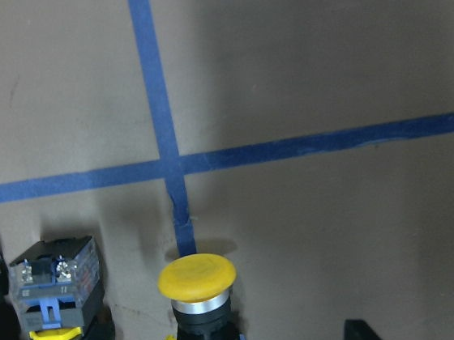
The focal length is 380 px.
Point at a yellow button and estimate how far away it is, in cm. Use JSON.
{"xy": [195, 278], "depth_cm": 17.6}
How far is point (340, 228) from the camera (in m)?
0.20
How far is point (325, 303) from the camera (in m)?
0.21
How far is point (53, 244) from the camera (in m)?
0.19
